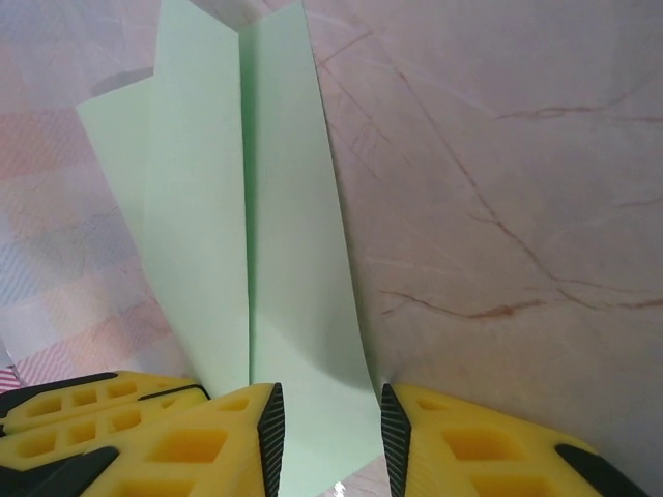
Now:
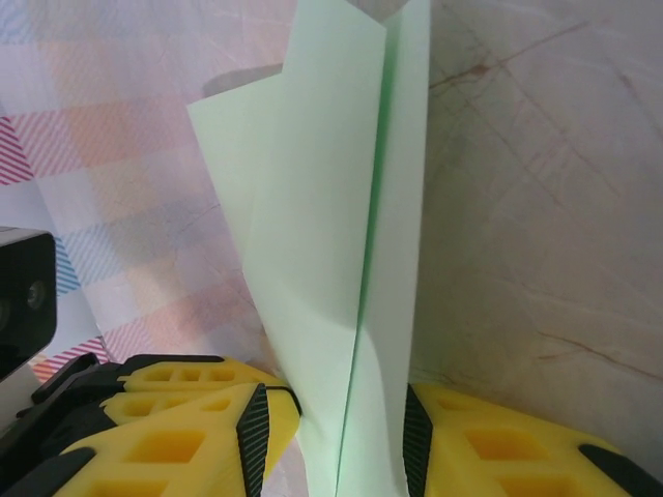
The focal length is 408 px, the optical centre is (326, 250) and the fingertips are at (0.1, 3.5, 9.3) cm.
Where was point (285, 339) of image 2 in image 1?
[191, 333]
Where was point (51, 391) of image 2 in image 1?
out of view
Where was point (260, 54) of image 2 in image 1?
[141, 57]
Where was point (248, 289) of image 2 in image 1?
[150, 286]
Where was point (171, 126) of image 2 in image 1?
[68, 132]
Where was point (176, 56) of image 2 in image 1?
[66, 59]
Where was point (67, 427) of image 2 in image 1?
out of view
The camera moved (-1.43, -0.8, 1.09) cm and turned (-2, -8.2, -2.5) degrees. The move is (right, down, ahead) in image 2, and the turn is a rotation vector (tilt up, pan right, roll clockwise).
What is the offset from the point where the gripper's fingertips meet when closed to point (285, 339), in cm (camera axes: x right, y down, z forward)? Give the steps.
Same point in image 1: (191, 333)
Lens distortion: small
With the camera's turn undone = (191, 333) rotated by (2, 8.2, 2.5) degrees = (251, 311)
Shift in x = 251 - 285 = -34 px
Pixels from centre = 251 - 326 = -75 px
Depth = (focal length × move right - pixels from centre × move ahead) / shift = (408 × (-1.43) - (-75) × 1.09) / (-34) = (-583.44 - (-81.75)) / (-34) = -501.69 / (-34) = 14.8 cm
Right of the camera = (x - centre x) × depth / focal length = (285 - 326) × 14.8 / 408 = -1.5 cm
Down from the camera = (y - centre y) × depth / focal length = (339 - 250) × 14.8 / 408 = 3.2 cm
Offset = (right, down, depth) - fingertips = (-1.5, 3.2, 14.8) - (0.1, 3.5, 9.3) = (-1.6, -0.3, 5.5) cm
Would the fingertips close on that exact spot? no
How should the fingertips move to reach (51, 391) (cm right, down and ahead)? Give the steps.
Same point in image 1: out of view, so can't triangulate
Depth ≈ 16.2 cm
Right of the camera ≈ -11.1 cm
Down from the camera ≈ 5.7 cm
Offset = (right, down, depth) - fingertips = (-11.1, 5.7, 16.2) - (0.1, 3.5, 9.3) = (-11.2, 2.2, 6.9) cm
Would the fingertips close on that exact spot? no
